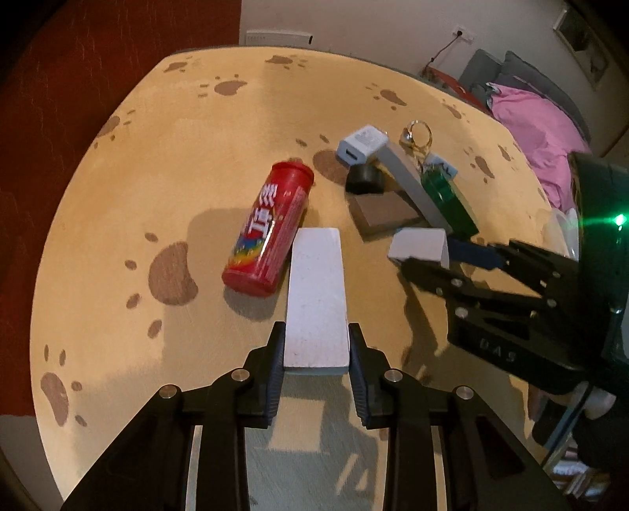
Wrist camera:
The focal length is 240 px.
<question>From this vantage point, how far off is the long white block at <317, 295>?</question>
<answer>About 11.8 centimeters.</answer>
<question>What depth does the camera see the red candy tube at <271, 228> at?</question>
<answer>About 13.3 centimeters.</answer>
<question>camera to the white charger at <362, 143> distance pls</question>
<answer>About 18.7 centimeters.</answer>
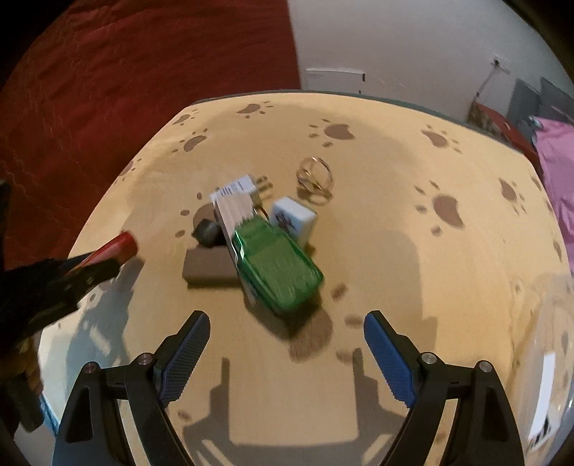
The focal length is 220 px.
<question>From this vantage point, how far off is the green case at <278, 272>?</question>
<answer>About 13.6 centimeters.</answer>
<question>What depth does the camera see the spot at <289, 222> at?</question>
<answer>About 15.4 centimeters.</answer>
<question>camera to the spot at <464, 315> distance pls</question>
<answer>About 13.3 centimeters.</answer>
